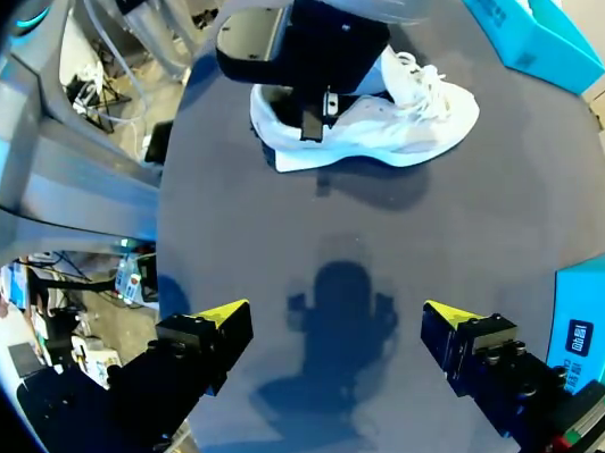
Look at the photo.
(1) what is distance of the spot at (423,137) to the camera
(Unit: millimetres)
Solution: It's 233 millimetres away.
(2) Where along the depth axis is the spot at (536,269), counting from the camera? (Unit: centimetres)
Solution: Looks like 22.4 centimetres.
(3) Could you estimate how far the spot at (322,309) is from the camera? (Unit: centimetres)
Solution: Around 28.2 centimetres.
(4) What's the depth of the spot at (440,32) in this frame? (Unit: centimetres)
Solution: Estimated at 29.7 centimetres.
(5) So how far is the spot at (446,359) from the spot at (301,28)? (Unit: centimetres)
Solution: 19.0 centimetres or so.
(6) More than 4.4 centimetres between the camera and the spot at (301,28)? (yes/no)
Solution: Yes.
